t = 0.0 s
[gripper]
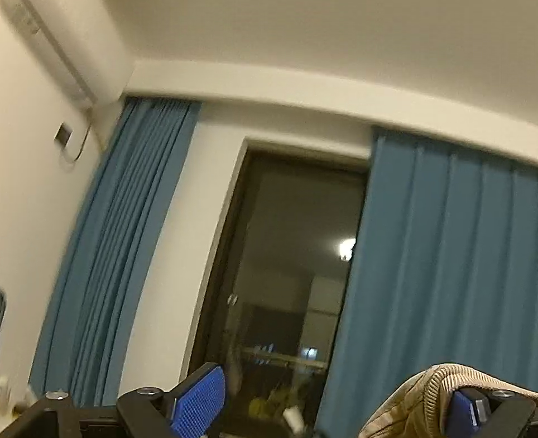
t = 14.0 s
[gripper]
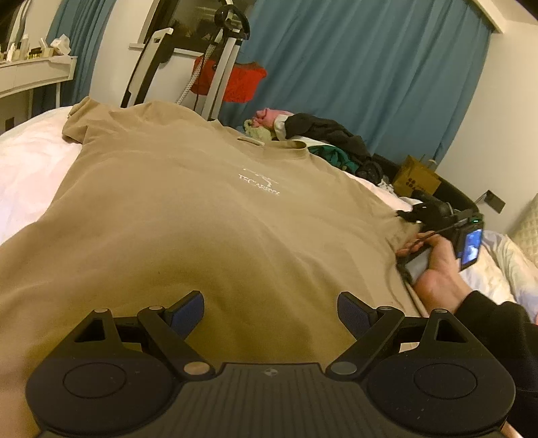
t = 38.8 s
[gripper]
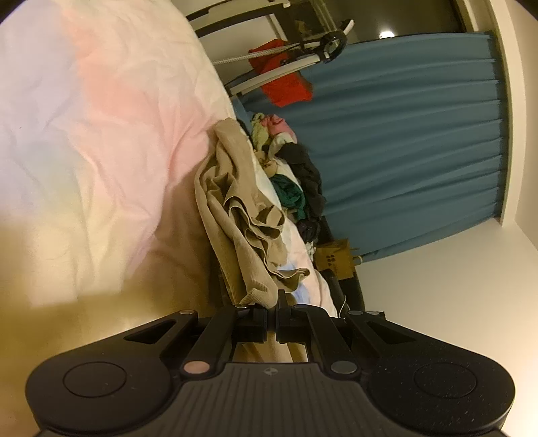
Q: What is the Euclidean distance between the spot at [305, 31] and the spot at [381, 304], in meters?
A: 2.05
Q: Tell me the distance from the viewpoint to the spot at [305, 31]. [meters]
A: 1.20
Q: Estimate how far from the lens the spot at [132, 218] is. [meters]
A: 0.19
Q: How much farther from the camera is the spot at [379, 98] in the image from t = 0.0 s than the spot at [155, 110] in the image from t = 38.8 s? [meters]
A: 1.65
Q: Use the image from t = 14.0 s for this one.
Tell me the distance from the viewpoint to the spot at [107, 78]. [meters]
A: 1.15
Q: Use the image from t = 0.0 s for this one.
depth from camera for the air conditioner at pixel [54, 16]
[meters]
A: 1.38
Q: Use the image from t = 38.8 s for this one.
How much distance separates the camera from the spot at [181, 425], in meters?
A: 0.04
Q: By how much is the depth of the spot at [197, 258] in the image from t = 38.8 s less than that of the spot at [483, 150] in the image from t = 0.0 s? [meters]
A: 1.54
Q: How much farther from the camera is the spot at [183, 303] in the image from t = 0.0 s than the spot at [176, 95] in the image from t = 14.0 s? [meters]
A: 0.61
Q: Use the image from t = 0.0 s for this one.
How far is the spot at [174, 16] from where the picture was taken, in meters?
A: 1.78
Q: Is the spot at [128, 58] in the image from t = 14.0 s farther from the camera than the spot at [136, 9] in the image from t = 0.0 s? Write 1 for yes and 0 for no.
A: 0
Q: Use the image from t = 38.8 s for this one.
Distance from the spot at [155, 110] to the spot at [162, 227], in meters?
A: 0.15
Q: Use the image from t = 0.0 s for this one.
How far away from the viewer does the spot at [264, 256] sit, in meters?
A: 2.06
